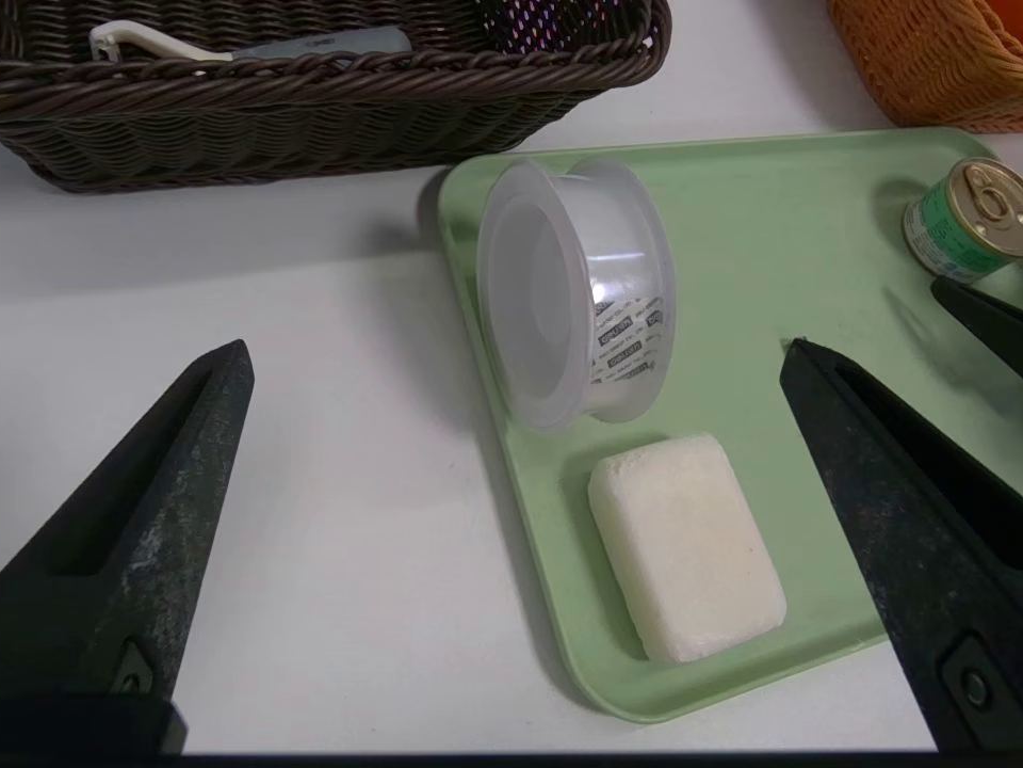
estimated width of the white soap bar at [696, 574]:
2.5 inches
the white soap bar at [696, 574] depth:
10.7 inches
